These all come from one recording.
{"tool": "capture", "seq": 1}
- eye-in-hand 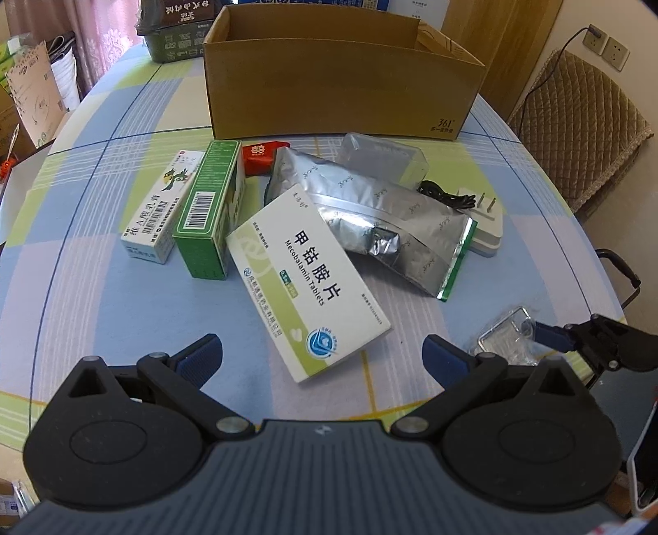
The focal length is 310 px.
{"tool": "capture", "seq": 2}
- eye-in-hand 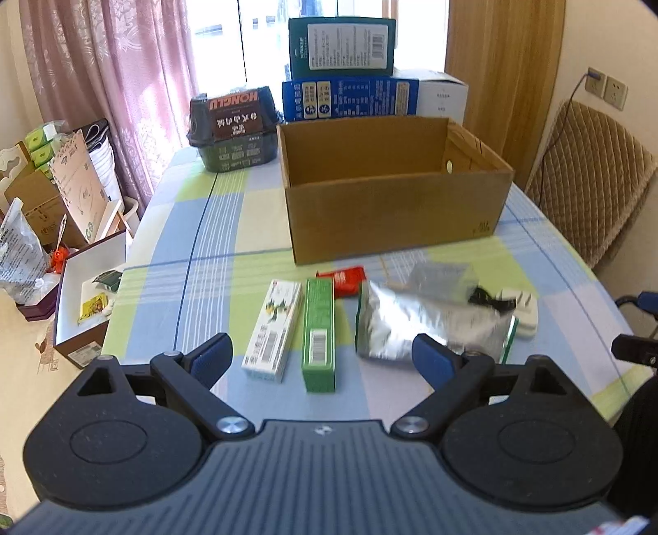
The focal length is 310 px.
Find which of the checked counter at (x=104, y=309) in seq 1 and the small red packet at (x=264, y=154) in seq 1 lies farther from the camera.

That's the small red packet.

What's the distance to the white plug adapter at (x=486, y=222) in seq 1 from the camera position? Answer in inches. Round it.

Depth: 11 inches.

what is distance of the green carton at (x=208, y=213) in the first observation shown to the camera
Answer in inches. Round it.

Looks like 8 inches.

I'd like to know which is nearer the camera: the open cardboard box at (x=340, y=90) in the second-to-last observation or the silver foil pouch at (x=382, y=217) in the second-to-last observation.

The silver foil pouch, by the look of it.

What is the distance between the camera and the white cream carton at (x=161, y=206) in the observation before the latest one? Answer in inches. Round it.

Approximately 10 inches.

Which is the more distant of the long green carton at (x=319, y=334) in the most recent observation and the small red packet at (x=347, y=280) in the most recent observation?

It would be the small red packet.

